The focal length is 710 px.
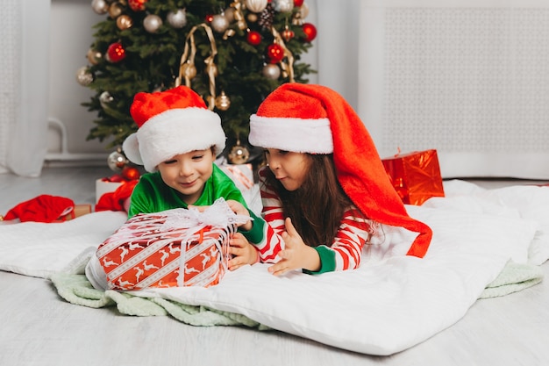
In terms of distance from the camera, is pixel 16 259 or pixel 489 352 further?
pixel 16 259

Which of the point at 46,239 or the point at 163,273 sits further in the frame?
the point at 46,239

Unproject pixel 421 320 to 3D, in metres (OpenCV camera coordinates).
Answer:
(0.25, 0.24, 1.23)

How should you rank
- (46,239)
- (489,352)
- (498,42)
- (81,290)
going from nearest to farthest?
1. (489,352)
2. (81,290)
3. (46,239)
4. (498,42)

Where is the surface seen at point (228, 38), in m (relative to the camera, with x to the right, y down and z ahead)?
(-0.18, -0.57, 2.81)

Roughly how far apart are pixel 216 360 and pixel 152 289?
294mm

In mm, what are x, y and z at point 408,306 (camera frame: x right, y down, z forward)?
(240, 222, 1277)

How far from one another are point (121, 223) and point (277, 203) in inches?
27.0

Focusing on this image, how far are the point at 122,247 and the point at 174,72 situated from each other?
1642 millimetres

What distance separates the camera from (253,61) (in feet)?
9.54

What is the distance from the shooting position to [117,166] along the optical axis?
110 inches

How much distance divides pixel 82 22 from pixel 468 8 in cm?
189

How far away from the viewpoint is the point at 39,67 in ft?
11.1

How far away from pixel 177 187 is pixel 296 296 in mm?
452

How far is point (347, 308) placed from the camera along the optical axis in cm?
125

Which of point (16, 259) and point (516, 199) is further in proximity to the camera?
point (516, 199)

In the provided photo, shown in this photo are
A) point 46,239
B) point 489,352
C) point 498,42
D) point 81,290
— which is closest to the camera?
point 489,352

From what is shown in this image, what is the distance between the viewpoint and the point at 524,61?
10.9ft

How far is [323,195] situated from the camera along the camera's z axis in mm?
1541

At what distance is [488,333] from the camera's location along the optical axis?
1.28m

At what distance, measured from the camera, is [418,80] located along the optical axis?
331 cm

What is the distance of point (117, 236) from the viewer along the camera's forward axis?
138 centimetres

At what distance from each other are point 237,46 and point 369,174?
1.49 meters
